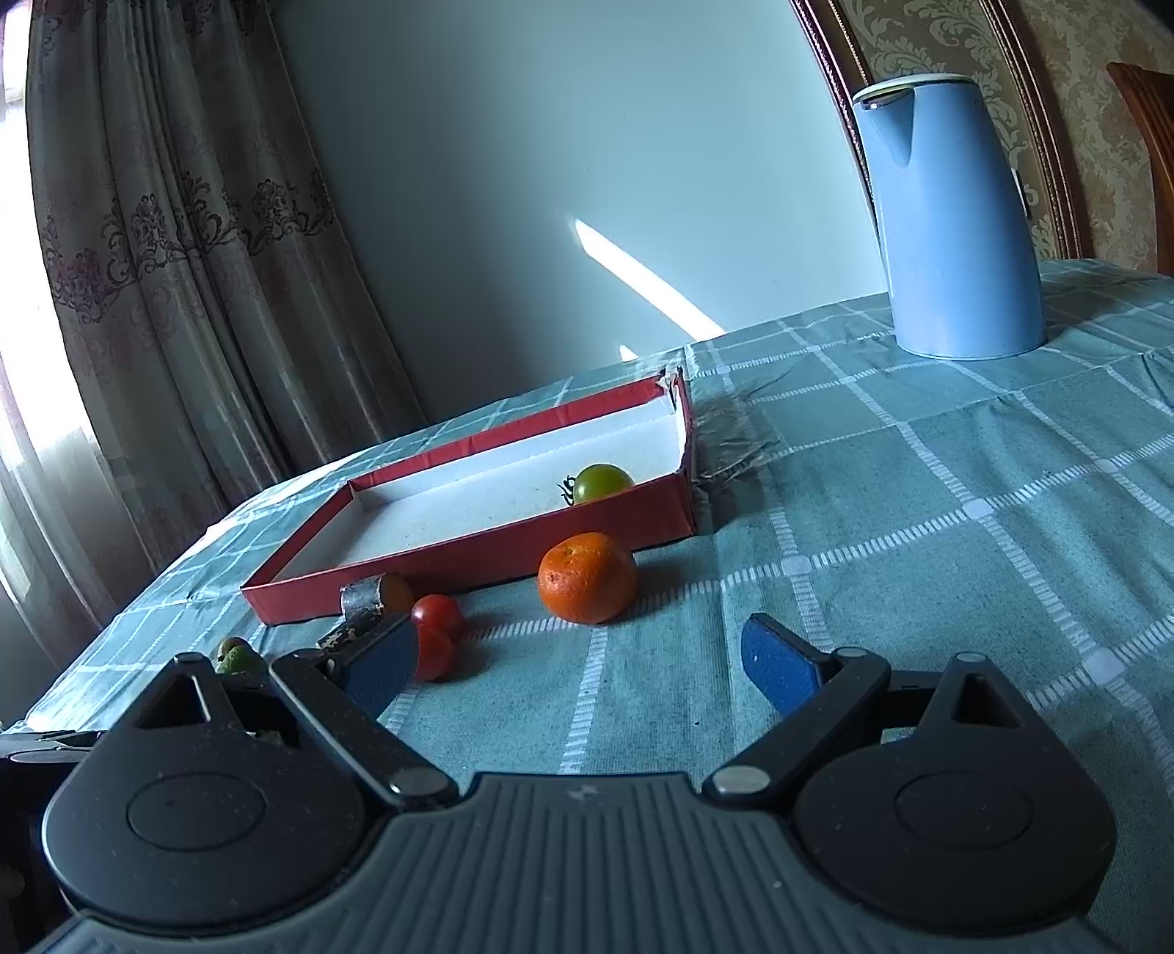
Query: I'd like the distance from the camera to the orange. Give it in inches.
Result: The distance from the camera to the orange comes out to 9.0in.
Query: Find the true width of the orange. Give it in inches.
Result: The span of the orange from edge to edge is 1.7in.
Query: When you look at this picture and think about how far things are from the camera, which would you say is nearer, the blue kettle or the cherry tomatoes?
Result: Looking at the blue kettle and the cherry tomatoes, the camera sits closer to the cherry tomatoes.
